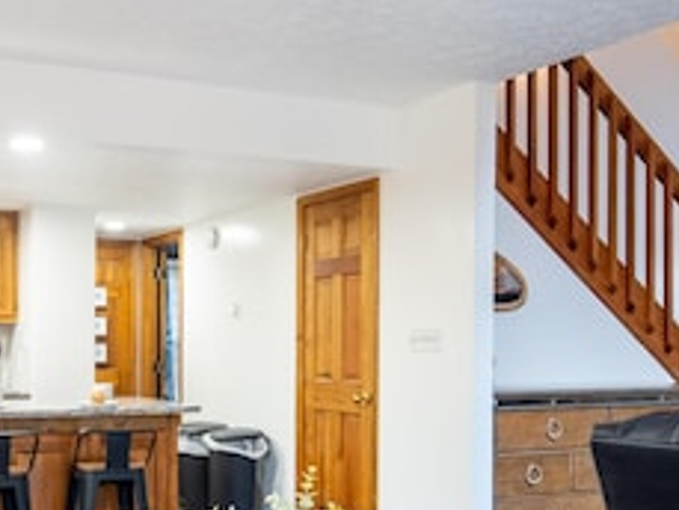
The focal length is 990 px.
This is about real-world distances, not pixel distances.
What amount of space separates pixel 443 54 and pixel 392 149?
96 centimetres

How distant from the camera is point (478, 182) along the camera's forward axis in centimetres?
487

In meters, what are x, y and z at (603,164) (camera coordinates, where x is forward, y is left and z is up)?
(6.43, -1.60, 0.53)

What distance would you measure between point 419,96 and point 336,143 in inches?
18.5

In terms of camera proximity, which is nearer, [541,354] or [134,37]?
[134,37]

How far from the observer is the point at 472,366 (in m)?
4.75

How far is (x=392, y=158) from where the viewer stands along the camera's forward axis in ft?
17.5

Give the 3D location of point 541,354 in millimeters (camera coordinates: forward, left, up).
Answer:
(5881, -1152, -592)

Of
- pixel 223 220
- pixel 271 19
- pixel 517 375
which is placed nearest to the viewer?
pixel 271 19

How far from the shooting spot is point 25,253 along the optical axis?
6714 mm

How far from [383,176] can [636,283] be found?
1.90m

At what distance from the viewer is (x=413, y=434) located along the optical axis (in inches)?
199

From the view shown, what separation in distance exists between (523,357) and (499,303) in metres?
0.35

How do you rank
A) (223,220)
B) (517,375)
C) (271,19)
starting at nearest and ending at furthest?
(271,19)
(517,375)
(223,220)

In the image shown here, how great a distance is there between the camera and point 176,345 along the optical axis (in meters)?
7.97

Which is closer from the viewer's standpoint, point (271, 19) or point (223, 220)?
point (271, 19)

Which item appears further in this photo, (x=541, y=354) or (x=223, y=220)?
(x=223, y=220)

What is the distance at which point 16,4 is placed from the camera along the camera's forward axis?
3.69m

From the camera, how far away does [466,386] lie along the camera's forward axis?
15.6 ft

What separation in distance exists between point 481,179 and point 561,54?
26.4 inches

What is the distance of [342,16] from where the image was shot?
3.93 metres

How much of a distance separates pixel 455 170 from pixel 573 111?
56.4 inches

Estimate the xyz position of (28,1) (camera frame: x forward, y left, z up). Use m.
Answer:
(3.66, 1.15, 0.92)
